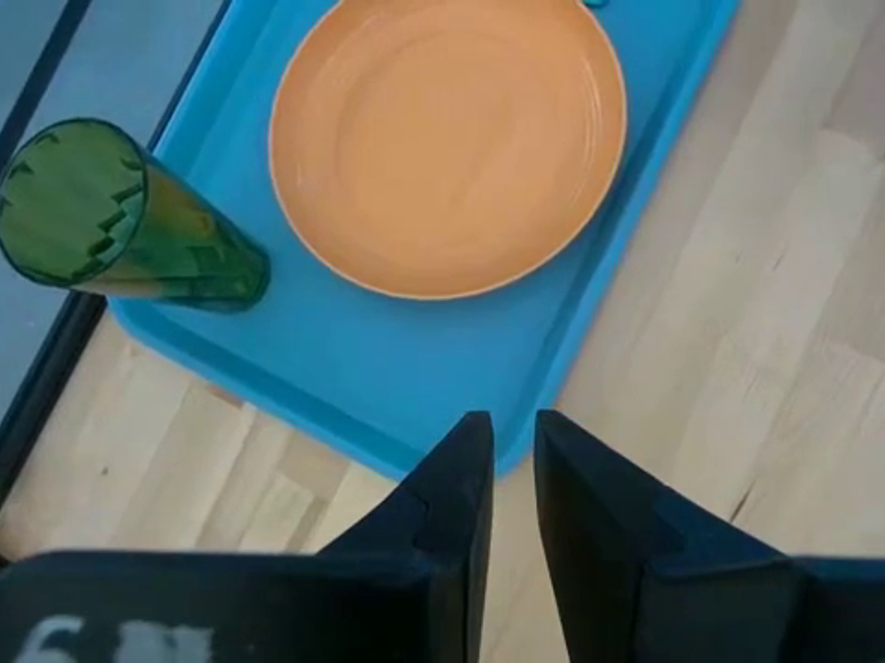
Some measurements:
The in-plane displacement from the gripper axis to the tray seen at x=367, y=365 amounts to 72 millimeters to the left and 108 millimeters down.
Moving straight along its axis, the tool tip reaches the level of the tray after 296 millimeters.
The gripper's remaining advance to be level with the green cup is 260 millimeters.
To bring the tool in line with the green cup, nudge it left.
